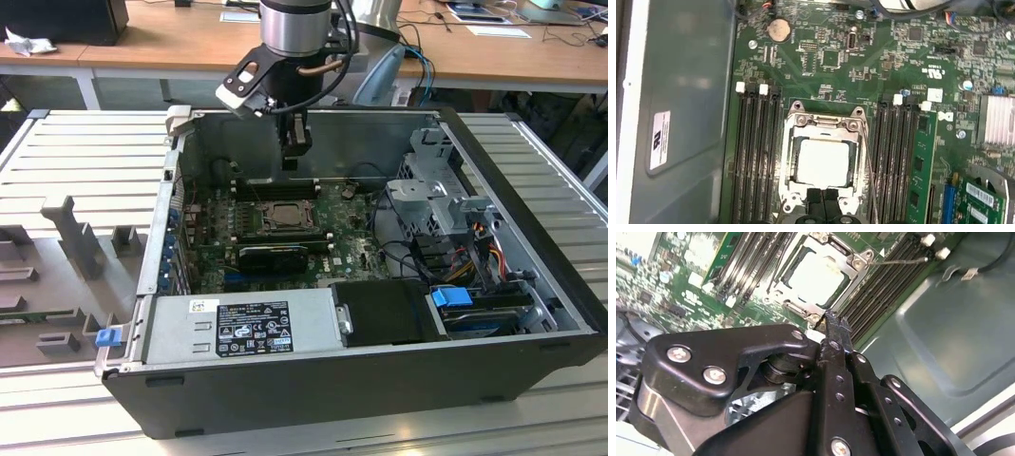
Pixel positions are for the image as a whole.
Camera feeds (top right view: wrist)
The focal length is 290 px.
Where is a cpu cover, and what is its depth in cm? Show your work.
Pixel: (822, 124)
Edges: (781, 156), (869, 163)
Size in the image = sqrt((869 - 781)^2 + (163 - 156)^2) = 88 px
Physical size ≈ 8.0 cm
Distance = focal length * physical size / size in the image = 290 * 8.0 / 88 = 26.4 cm
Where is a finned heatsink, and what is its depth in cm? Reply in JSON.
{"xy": [1010, 119], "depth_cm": 24.5}
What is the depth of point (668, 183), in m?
0.171
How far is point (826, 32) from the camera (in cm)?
26.2
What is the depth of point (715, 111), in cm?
23.9
